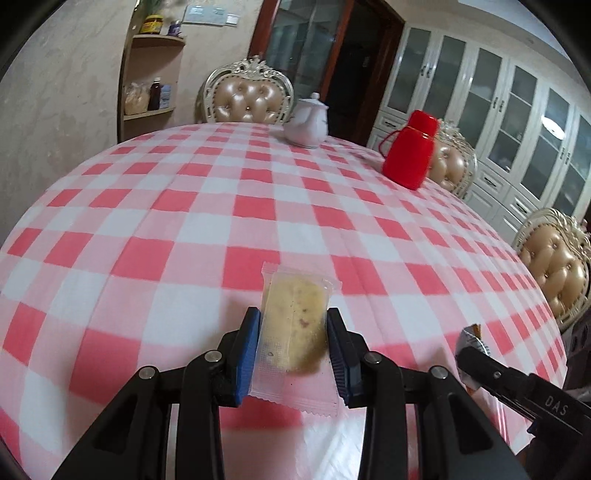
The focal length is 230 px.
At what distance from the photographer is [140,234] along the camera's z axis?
0.217 m

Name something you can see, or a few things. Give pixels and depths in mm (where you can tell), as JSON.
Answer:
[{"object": "checked tabletop", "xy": [185, 229], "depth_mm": 242}, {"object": "clear-wrapped cake", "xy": [294, 327]}, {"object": "white cabinets", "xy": [517, 122]}, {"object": "red flask", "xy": [408, 150], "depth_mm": 547}]

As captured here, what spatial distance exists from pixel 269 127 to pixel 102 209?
745 millimetres

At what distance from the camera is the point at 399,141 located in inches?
22.19

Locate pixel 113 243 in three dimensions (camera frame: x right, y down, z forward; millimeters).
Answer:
(-198, -12, 195)

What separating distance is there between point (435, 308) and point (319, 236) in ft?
0.576

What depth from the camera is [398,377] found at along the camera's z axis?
6.6 cm

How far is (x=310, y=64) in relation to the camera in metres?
1.370

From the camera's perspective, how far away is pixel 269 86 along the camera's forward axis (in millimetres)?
1085

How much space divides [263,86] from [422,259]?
4.297ft

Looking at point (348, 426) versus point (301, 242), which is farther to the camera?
point (301, 242)

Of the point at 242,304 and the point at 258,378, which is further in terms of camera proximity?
the point at 242,304

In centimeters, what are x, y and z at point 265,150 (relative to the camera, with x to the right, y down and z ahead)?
(-6.8, -26.1, 53.0)

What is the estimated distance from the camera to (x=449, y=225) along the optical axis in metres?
0.471

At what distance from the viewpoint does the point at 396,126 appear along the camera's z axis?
191.2cm

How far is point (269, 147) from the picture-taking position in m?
0.557

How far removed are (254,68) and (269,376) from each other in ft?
4.874

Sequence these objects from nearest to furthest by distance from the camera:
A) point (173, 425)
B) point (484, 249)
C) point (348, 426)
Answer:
point (173, 425) < point (348, 426) < point (484, 249)
